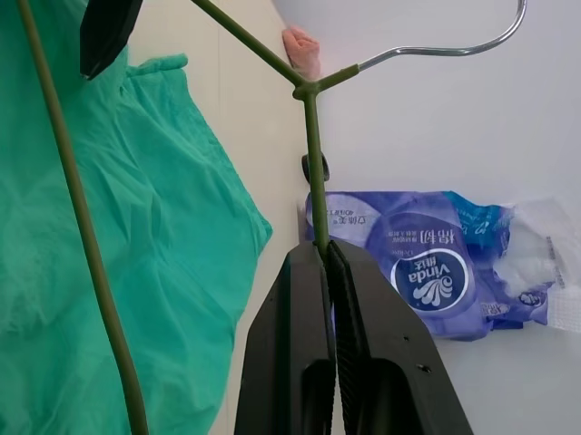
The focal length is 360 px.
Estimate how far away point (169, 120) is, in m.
0.311
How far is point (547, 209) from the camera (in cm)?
59.3
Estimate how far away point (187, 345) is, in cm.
27.5
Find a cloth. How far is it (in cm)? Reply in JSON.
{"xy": [301, 47], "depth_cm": 74.5}
